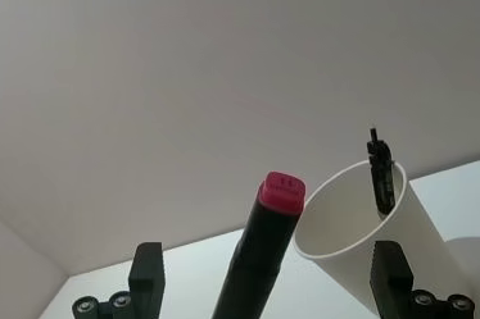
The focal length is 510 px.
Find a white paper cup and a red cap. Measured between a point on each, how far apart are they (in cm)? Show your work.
White paper cup: pixel (340, 227), depth ≈ 37.0 cm
Red cap: pixel (280, 191), depth ≈ 14.3 cm
Difference across the image ≈ 7.8 cm
Depth difference = 37.0 - 14.3 = 22.7 cm
Distance = √(difference across the image² + depth difference²) = √(7.8² + 22.7²) = 24.0 cm
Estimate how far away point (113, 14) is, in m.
0.52
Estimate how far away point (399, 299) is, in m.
0.15
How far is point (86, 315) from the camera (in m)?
0.14
